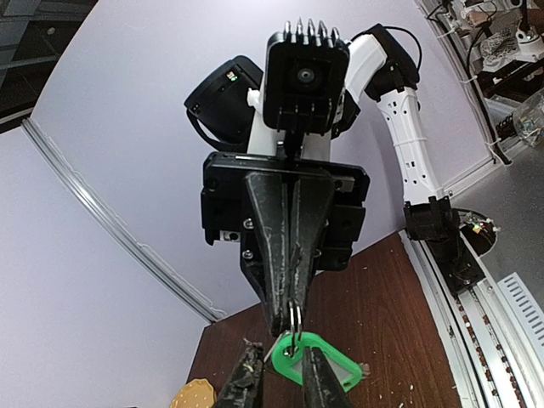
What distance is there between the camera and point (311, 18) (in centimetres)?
49.7

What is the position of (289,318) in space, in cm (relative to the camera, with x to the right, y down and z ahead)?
(0.3, 4.0, 10.2)

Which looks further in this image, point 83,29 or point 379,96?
point 83,29

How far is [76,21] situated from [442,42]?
339.3 centimetres

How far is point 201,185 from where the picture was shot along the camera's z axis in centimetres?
71.8

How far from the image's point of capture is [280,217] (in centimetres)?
13.0

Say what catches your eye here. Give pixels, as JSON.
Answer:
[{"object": "green key", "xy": [326, 345]}]

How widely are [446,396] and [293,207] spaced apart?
1.278 feet

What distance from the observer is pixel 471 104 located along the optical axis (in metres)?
0.53

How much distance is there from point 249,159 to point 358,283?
53.2 centimetres

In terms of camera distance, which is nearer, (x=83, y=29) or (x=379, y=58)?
(x=379, y=58)

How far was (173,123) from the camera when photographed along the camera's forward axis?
0.64 metres

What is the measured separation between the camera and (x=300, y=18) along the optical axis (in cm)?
49.8

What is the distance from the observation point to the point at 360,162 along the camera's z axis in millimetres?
611

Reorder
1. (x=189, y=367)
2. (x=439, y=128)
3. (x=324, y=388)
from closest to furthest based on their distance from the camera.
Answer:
(x=324, y=388) < (x=439, y=128) < (x=189, y=367)

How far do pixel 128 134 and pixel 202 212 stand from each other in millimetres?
642

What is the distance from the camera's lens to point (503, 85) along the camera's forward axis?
756 millimetres

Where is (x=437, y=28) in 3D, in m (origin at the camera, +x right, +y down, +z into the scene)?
(0.330, -0.386, 0.452)
